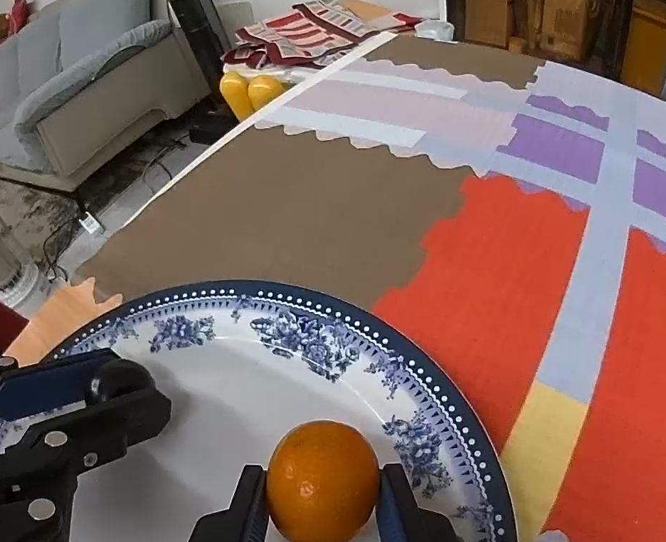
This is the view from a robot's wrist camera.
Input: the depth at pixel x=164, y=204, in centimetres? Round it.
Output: 26 centimetres
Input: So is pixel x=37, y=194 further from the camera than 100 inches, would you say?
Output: no
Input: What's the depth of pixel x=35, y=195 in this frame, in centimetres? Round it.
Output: 187 centimetres
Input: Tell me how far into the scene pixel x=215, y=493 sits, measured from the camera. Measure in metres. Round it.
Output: 0.13 metres
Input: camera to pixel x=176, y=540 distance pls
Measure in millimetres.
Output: 120 millimetres
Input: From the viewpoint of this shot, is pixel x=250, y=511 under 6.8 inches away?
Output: yes
